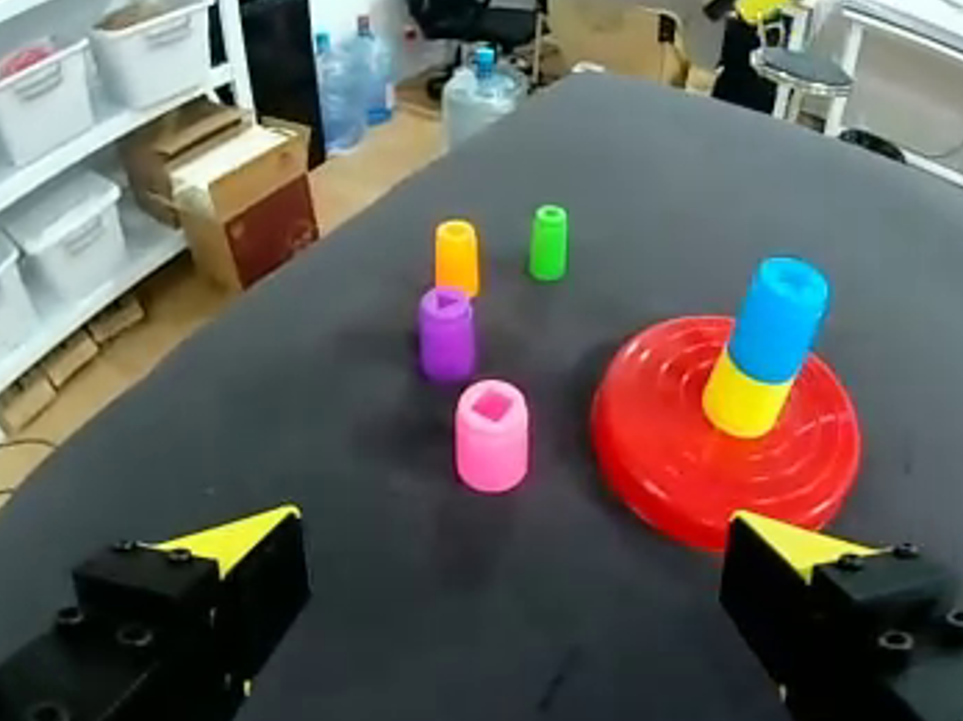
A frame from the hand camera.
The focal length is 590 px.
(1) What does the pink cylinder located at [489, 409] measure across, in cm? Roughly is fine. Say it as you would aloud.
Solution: four centimetres
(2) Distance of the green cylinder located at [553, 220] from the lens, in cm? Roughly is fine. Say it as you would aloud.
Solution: forty-four centimetres
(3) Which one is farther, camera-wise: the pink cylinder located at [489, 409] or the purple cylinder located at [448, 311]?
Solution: the purple cylinder
